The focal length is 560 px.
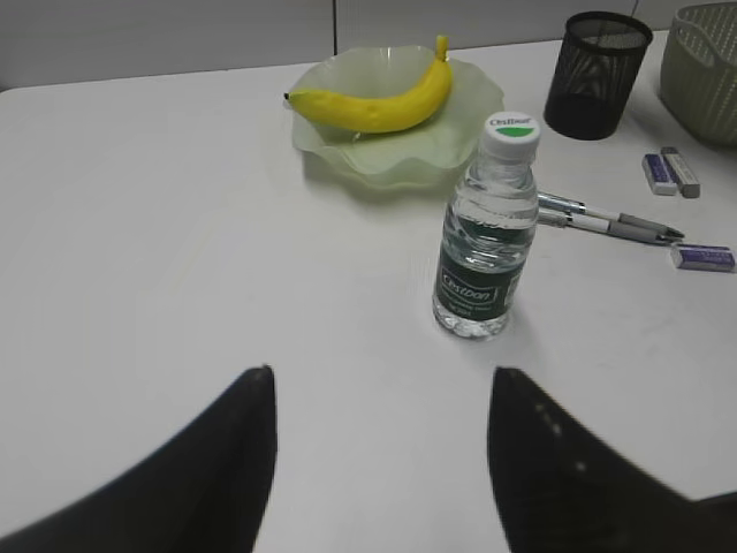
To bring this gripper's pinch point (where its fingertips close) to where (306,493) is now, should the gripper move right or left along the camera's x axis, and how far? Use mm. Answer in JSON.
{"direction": "left", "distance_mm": 41}

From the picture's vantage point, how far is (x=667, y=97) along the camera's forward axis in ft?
2.065

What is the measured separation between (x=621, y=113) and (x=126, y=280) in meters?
0.510

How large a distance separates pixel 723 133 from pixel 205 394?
1.808 feet

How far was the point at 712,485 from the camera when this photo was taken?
1.161 ft

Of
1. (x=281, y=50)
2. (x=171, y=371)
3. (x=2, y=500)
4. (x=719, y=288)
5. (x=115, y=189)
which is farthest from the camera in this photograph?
(x=281, y=50)

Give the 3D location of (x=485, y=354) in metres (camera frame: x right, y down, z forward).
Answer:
(0.086, 0.073, 0.417)

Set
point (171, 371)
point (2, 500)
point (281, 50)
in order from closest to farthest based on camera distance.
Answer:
1. point (2, 500)
2. point (171, 371)
3. point (281, 50)

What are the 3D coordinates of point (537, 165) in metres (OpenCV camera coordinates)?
(0.169, -0.090, 0.571)

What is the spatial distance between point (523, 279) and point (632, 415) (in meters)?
0.131

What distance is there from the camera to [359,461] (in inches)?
14.21

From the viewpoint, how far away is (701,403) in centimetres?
39.3

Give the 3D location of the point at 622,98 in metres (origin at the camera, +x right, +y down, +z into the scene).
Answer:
(0.255, -0.157, 0.574)

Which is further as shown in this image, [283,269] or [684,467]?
[283,269]

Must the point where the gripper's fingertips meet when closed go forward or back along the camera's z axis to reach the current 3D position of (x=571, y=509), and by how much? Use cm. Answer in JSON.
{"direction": "back", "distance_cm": 4.5}

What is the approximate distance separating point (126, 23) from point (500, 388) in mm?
662

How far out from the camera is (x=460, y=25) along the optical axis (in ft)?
2.322

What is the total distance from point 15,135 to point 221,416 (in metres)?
0.630

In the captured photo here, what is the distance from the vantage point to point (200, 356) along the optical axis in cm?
41.3

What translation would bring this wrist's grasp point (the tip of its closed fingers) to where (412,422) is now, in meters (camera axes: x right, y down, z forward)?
(0.026, 0.077, 0.260)

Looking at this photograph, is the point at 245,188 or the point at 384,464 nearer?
the point at 384,464

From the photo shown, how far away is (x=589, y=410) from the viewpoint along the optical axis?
388 mm

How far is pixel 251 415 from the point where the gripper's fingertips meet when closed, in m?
0.032

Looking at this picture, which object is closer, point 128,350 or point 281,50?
point 128,350

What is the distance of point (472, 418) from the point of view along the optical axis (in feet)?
1.254

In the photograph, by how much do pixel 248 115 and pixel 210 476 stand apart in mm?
589

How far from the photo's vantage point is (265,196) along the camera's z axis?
0.535 m
